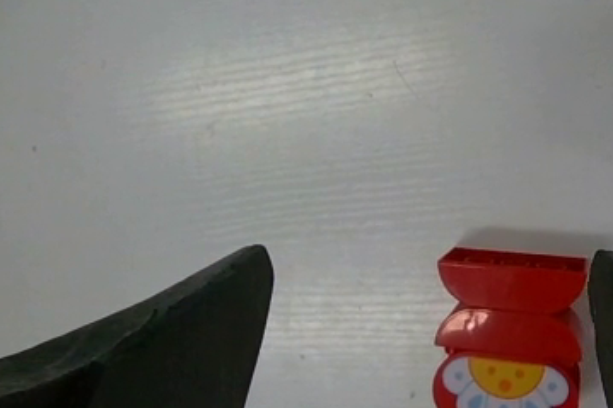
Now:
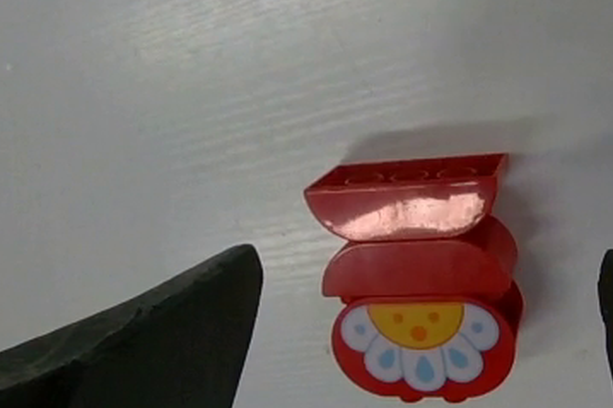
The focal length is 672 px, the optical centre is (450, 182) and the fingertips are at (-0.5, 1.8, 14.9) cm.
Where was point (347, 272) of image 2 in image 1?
[457, 329]
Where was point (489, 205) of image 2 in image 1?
[575, 293]
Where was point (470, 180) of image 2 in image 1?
[561, 272]
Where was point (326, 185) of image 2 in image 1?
[451, 259]
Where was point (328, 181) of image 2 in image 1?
[451, 257]
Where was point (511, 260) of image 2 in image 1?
[586, 338]
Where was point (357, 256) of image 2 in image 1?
[467, 318]
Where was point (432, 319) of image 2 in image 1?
[517, 375]
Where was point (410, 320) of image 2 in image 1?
[500, 373]
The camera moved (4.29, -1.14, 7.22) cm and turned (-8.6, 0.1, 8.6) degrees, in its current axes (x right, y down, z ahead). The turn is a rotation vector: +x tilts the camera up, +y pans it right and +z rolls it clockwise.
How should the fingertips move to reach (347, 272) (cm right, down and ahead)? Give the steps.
Match in image 1: (457, 329)
Lens distortion: small
Corrected for the turn = (457, 329) rotated by (8.6, -0.1, -8.6) degrees = (470, 224)
Shift in x = 470 - 347 = 123 px
Pixels from centre = 470 - 450 = 20 px
Depth = (focal length × move right - pixels from centre × move ahead) / shift = (672 × 4.29 - 20 × 7.22) / 123 = (2882.88 - 144.4) / 123 = 2738.48 / 123 = 22.3 cm
Right of the camera = (x - centre x) × depth / focal length = (347 - 450) × 22.3 / 672 = -3.4 cm
Down from the camera = (y - centre y) × depth / focal length = (272 - 182) × 22.3 / 672 = 3.0 cm
From the fingertips = (right, down, depth) - fingertips = (-3.4, 3.0, 22.3) - (-0.5, 1.8, 14.9) = (-2.9, 1.2, 7.4) cm
Would closing now pinch that exact spot? no
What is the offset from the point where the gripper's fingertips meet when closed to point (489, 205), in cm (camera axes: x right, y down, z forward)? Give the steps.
Match in image 1: (575, 293)
Lens distortion: small
Corrected for the turn = (575, 293) rotated by (8.6, -0.1, -8.6) degrees = (580, 172)
Shift in x = 580 - 489 = 91 px
Pixels from centre = 580 - 450 = 130 px
Depth = (focal length × move right - pixels from centre × move ahead) / shift = (672 × 4.29 - 130 × 7.22) / 91 = (2882.88 - 938.6) / 91 = 1944.28 / 91 = 21.4 cm
Right of the camera = (x - centre x) × depth / focal length = (489 - 450) × 21.4 / 672 = 1.2 cm
Down from the camera = (y - centre y) × depth / focal length = (205 - 182) × 21.4 / 672 = 0.7 cm
From the fingertips = (right, down, depth) - fingertips = (1.2, 0.7, 21.4) - (-0.5, 1.8, 14.9) = (1.7, -1.1, 6.5) cm
Would closing now pinch that exact spot? no
